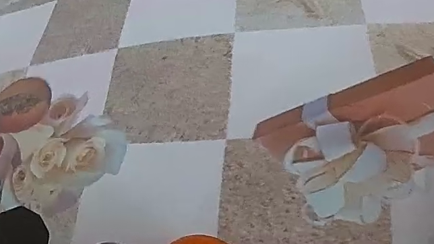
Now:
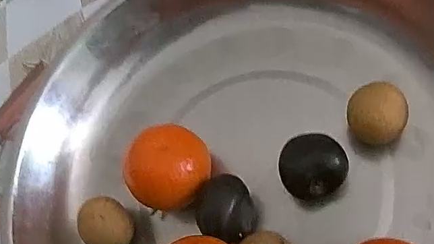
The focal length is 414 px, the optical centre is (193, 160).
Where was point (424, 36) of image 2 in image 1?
out of view
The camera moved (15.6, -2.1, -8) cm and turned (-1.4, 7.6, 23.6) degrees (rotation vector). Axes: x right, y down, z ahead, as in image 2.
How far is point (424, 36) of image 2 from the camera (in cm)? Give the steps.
In image 1: out of view, so can't triangulate
Estimated depth ~ 15.2 cm
